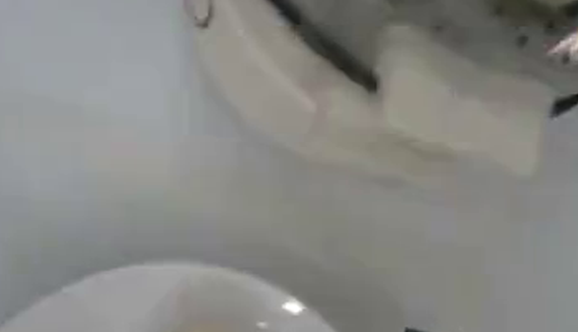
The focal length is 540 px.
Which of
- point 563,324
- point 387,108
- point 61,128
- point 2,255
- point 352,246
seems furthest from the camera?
point 563,324

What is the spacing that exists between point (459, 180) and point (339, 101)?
21.6 cm

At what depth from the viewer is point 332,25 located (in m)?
0.26

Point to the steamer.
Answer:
(468, 2)

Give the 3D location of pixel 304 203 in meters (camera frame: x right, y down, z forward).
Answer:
(0.012, 0.029, 0.409)

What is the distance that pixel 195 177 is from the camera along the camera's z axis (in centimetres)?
38.9

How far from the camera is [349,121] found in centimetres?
28.4

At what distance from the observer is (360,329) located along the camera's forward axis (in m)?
0.40

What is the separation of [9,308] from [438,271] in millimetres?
314

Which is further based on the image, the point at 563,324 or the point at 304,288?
the point at 563,324

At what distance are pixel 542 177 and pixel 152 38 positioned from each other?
351 mm

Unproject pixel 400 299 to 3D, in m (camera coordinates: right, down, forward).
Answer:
(0.086, 0.104, 0.412)

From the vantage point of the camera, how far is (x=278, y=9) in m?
0.27

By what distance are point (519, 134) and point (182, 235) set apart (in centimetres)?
23.0

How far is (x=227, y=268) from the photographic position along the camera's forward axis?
353 millimetres

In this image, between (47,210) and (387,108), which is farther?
(47,210)

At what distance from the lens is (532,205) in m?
0.47

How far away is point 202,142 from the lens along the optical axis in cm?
39.8
